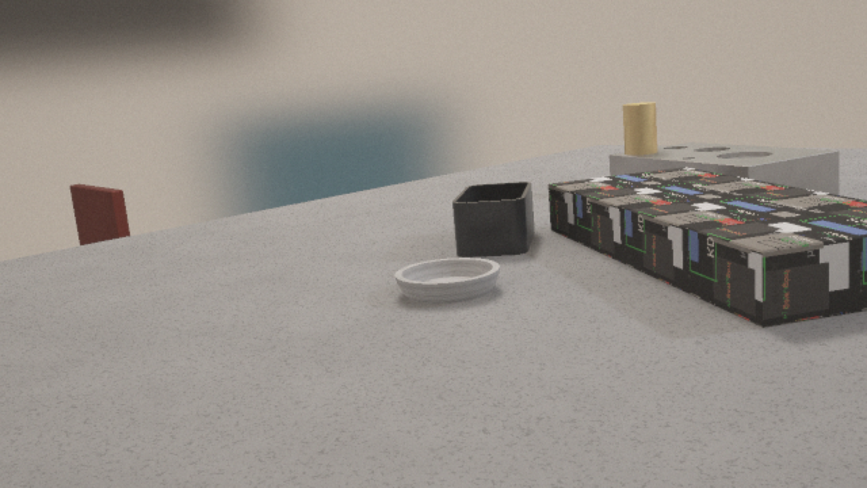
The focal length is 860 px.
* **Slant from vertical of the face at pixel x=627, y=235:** 0 degrees
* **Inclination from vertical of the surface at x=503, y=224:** 0 degrees
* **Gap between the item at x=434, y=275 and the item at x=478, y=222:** 6cm
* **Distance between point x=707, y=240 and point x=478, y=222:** 18cm
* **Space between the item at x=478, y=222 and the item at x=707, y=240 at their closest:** 1cm
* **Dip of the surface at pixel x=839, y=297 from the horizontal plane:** 90 degrees
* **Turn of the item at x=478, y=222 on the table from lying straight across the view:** 80 degrees
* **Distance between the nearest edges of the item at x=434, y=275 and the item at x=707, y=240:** 8cm
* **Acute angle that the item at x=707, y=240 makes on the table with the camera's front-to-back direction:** 12 degrees
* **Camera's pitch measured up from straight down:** 78 degrees
